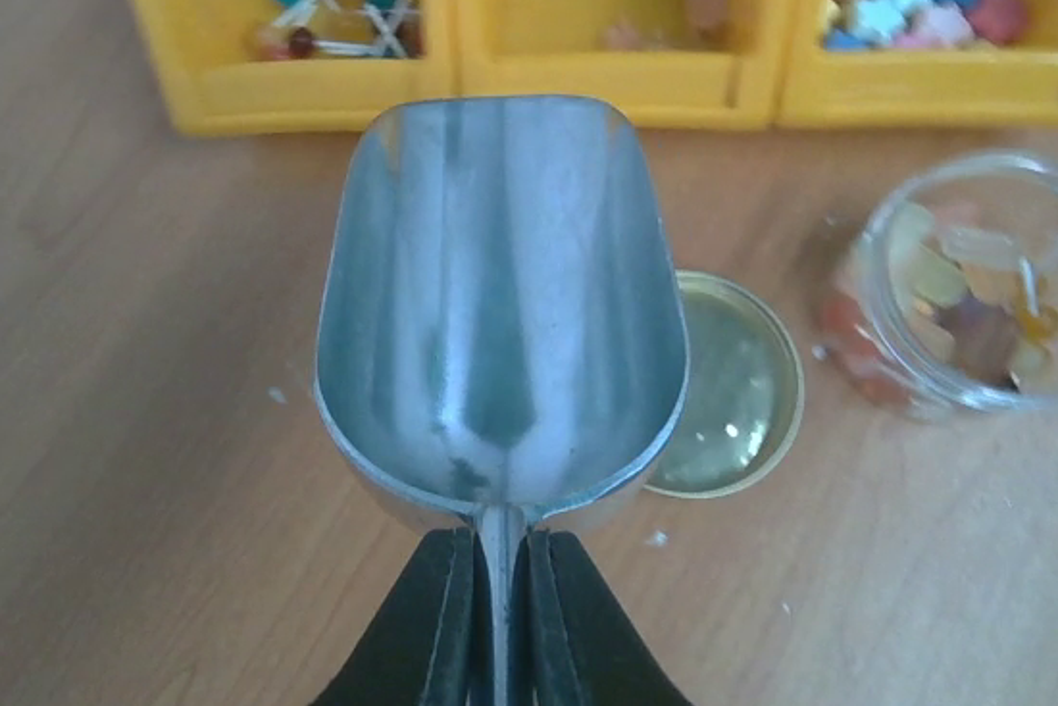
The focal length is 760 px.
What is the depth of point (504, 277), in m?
0.116
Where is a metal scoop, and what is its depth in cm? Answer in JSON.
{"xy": [501, 349], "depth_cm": 11.2}
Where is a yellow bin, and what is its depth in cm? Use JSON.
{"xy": [1057, 79], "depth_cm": 27.2}
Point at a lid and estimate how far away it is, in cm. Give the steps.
Pixel: (737, 428)
Opposite edges: (717, 494), (748, 292)
Span in pixels = sqrt((748 - 717)**2 + (494 - 292)**2) = 204 px
Actual span ~ 8.0 cm
Depth = focal length * actual span / span in pixels = 760 * 8.0 / 204 = 29.8 cm
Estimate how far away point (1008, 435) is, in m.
0.275
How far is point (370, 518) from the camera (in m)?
0.288
